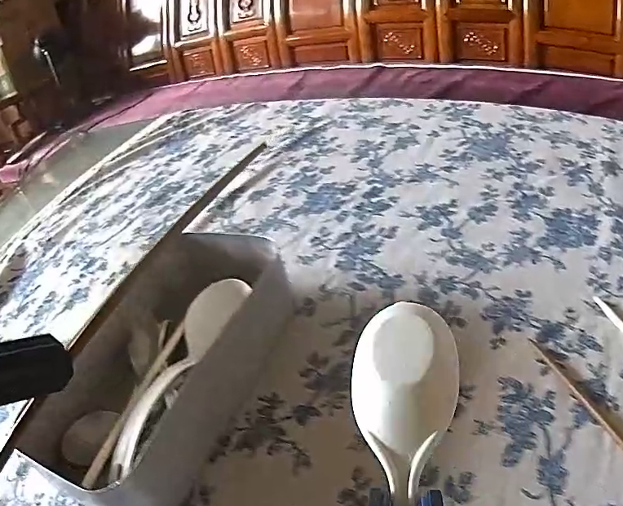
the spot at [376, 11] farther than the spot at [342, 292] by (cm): 90.0
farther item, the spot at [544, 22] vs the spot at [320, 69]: spot at [320, 69]
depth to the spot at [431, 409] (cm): 12.2
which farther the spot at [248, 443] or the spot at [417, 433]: spot at [248, 443]
